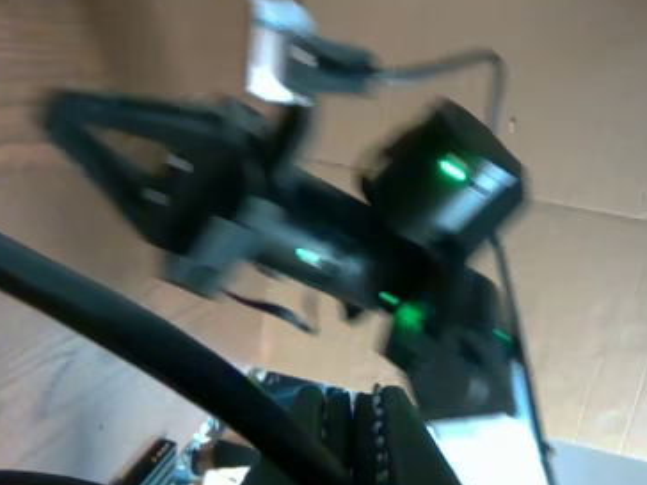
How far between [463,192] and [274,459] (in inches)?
9.08

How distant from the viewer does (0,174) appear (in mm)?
402

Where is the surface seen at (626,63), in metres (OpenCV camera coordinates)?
(0.438, -0.259, 0.796)

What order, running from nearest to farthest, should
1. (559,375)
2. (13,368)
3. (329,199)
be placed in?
1. (329,199)
2. (13,368)
3. (559,375)

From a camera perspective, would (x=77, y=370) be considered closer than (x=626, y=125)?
Yes

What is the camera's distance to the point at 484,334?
0.32 m

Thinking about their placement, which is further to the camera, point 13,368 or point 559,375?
point 559,375

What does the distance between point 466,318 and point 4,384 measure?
35.3cm

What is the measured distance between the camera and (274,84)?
0.26 meters

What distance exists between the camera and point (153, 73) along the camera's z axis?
0.55 m

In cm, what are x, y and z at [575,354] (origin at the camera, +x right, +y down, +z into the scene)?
(41.6, 18.5, 94.1)

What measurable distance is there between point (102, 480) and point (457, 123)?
1.805 feet

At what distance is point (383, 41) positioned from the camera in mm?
893

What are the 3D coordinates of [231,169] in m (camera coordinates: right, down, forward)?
(-0.042, -0.034, 0.270)

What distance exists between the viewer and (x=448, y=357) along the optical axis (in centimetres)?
30.7

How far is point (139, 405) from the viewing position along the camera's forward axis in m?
0.68

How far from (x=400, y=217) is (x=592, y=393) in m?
0.82

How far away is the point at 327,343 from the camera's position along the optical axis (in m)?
1.05

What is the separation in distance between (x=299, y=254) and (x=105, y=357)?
1.194ft

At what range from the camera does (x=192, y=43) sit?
0.61m

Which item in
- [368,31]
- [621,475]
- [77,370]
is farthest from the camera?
[621,475]

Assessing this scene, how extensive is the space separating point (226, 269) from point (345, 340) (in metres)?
0.79
